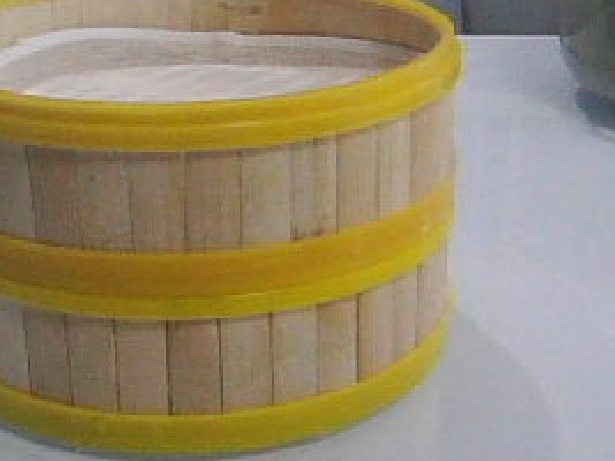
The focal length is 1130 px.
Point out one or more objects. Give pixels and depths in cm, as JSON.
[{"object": "white paper liner", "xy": [111, 61], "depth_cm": 54.1}]
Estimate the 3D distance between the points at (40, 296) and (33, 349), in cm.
2.3
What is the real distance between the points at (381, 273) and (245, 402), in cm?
6.6
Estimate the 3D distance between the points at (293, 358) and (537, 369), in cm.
12.1
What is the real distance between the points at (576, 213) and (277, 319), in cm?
27.7
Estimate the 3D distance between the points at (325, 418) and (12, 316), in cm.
11.7
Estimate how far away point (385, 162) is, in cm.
39.2
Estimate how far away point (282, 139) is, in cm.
36.6
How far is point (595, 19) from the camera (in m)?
0.72
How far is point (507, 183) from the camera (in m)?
0.65
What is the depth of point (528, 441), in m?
0.41
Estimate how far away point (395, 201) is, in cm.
40.1
